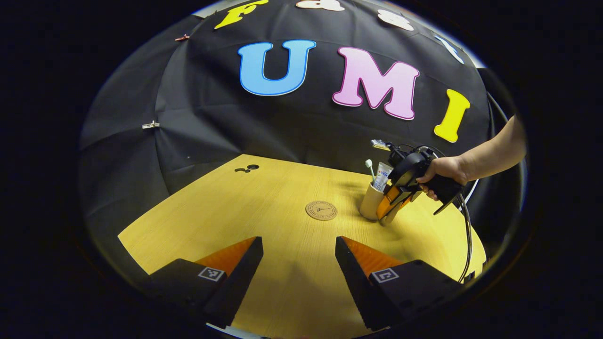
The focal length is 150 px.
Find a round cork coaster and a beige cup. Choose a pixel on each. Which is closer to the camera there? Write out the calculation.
Round cork coaster: at (321, 210), depth ~ 40.3 cm
Beige cup: at (370, 202), depth ~ 36.4 cm
Depths: 36.4 < 40.3
Closer to the camera: beige cup
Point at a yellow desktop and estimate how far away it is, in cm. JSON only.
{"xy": [264, 206], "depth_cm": 39.2}
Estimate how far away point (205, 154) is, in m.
0.649
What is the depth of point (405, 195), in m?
0.285
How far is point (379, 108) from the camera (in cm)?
49.4
